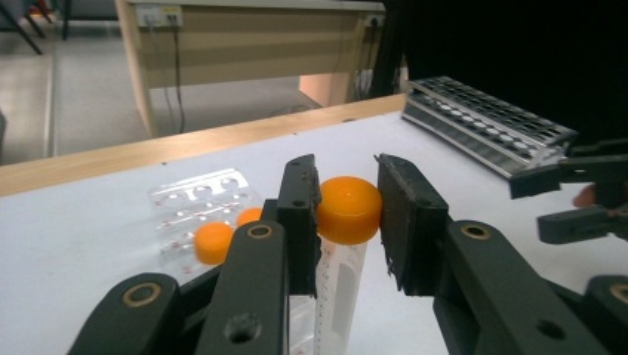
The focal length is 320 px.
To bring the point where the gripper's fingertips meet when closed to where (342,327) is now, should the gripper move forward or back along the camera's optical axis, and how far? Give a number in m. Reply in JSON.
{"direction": "forward", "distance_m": 0.025}

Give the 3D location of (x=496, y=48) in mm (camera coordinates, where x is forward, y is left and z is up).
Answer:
(1089, -625, 442)

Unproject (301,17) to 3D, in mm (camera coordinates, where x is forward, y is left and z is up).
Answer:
(1577, 60, 791)

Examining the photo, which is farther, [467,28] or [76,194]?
[467,28]

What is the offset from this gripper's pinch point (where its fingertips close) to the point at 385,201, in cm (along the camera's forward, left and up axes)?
(-1.2, -1.3, -0.6)

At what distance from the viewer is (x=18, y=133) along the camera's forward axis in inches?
63.26

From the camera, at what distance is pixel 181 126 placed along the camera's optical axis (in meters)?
1.707

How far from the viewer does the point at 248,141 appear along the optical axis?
517 mm

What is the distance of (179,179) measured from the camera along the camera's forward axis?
0.391 metres

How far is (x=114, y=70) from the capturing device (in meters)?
2.450

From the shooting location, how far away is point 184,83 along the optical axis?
58.46 inches

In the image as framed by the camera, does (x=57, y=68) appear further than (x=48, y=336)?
Yes

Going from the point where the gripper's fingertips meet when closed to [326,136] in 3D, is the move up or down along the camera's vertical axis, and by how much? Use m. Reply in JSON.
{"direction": "up", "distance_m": 0.068}

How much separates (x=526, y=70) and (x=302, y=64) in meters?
1.056

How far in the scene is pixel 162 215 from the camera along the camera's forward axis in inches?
9.62

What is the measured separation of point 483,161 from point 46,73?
113.15 inches

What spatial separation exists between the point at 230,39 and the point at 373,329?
1496 mm

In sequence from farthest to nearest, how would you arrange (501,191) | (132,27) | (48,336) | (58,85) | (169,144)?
(58,85) > (132,27) > (169,144) > (501,191) > (48,336)

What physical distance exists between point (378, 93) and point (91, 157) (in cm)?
144.8

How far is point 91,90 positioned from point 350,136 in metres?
2.254

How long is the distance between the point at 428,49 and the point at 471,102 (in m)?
1.013

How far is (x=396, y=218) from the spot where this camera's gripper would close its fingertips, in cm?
2.7

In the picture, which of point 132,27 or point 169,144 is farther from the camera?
point 132,27

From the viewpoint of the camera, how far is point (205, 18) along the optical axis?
1.380m

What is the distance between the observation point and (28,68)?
2283 millimetres

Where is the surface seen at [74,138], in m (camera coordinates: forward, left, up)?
(1.637, 1.225, 0.202)

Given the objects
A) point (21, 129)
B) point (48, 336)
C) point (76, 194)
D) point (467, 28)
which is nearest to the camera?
point (48, 336)
